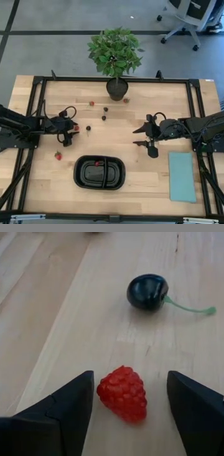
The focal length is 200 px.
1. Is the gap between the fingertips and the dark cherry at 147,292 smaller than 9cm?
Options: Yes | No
Yes
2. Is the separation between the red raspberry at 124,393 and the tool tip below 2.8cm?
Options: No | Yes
Yes
